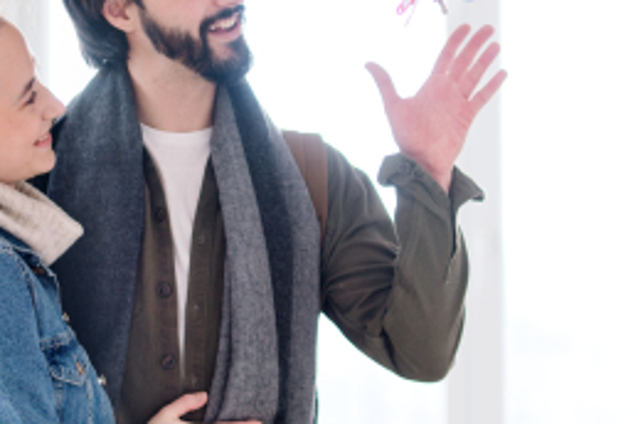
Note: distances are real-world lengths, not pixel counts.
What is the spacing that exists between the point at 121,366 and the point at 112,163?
0.83ft

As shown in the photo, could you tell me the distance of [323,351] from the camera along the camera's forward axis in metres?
2.17

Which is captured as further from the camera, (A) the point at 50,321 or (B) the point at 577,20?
(B) the point at 577,20

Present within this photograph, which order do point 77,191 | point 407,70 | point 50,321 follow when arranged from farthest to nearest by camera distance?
point 407,70
point 77,191
point 50,321

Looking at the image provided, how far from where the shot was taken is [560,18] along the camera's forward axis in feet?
7.12

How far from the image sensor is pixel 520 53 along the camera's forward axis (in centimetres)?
217

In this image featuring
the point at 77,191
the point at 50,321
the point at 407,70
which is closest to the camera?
the point at 50,321

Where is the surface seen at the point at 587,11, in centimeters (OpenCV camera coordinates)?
(63, -47, 217)

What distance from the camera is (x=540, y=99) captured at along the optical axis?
85.3 inches

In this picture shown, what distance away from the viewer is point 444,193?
1162 millimetres

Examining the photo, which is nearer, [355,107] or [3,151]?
[3,151]

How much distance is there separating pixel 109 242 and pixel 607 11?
1.46 m

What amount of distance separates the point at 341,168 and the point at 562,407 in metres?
1.09

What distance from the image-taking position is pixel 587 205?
2.15 metres

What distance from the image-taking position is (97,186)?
1.18 meters

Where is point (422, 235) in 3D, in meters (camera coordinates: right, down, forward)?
(0.13, 0.03, 1.15)

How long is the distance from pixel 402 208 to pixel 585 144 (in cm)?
112

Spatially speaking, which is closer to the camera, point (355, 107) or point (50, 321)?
point (50, 321)

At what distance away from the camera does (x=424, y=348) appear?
3.87 feet

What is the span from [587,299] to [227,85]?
120cm

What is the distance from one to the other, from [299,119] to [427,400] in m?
0.72

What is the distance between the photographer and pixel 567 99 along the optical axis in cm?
217

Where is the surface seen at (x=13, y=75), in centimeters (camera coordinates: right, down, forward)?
(-33, -15, 106)
